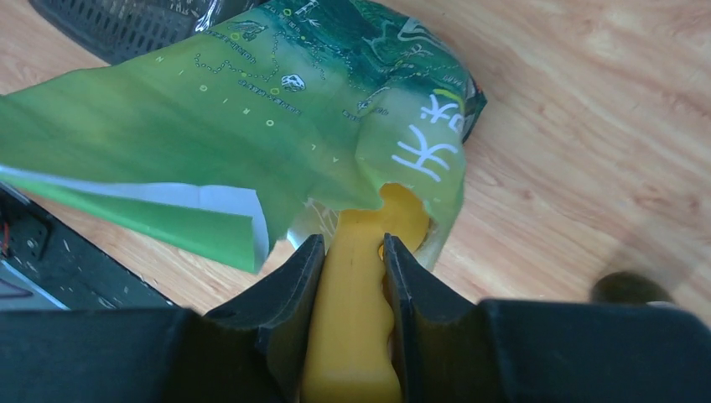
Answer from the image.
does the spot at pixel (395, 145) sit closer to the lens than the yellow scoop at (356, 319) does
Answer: Nope.
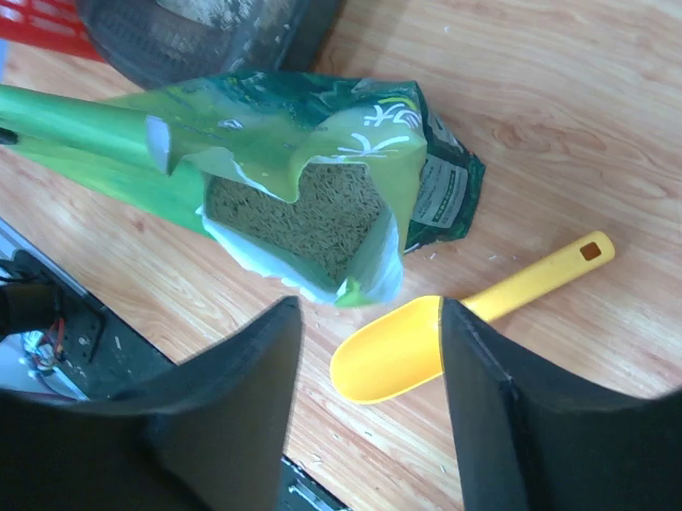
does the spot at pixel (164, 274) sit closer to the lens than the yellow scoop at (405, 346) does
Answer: Nope.
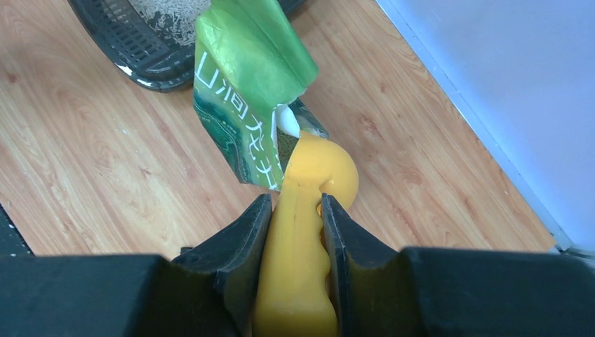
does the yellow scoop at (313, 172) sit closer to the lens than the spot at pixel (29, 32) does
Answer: Yep.
